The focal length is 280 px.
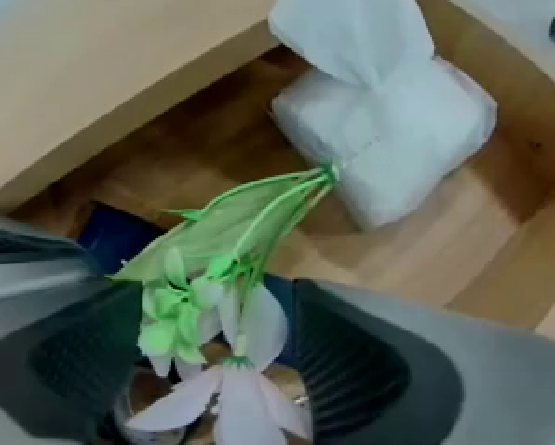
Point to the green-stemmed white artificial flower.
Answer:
[218, 313]

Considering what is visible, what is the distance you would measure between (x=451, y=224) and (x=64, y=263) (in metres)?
0.19

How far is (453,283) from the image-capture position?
0.16m

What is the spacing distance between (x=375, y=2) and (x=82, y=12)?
189 mm

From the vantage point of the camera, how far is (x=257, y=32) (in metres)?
0.09

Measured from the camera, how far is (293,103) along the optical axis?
0.453 ft

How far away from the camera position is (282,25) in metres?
0.09

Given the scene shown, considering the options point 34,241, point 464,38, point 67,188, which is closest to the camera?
point 34,241

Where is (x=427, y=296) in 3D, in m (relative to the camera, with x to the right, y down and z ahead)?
(0.083, 0.043, 0.157)

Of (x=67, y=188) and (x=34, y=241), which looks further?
(x=67, y=188)

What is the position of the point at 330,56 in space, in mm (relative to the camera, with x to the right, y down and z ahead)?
(25, -67, 104)

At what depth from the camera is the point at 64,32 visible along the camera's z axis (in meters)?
0.12

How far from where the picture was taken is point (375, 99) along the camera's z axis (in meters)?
0.12

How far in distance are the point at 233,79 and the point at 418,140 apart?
0.15 metres

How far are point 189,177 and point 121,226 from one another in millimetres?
56

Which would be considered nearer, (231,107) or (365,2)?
(365,2)

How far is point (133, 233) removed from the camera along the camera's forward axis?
0.17 metres

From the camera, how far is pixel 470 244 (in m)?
0.16
